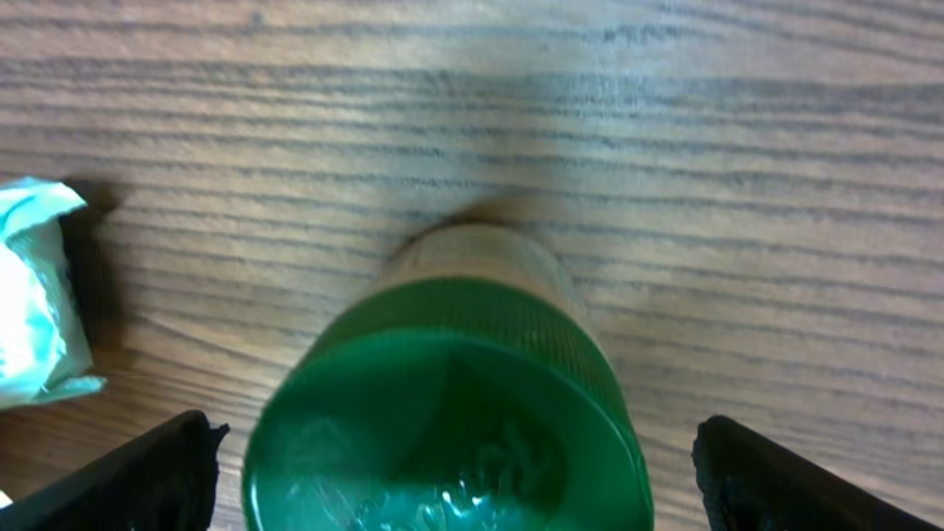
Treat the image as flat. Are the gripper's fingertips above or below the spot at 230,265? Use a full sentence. In the image, the gripper's fingertips are below the spot at 230,265.
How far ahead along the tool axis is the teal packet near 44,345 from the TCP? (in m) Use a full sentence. Only counting the approach direction, the teal packet near 44,345 is forward of the fingertip plane by 0.039 meters.
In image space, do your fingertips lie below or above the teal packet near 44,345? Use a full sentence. The fingertips appear below the teal packet near 44,345 in the 2D image.
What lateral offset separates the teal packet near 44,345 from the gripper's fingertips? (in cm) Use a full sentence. The lateral shift required before the jaws line up with the teal packet near 44,345 is 11.9 centimeters to the left.
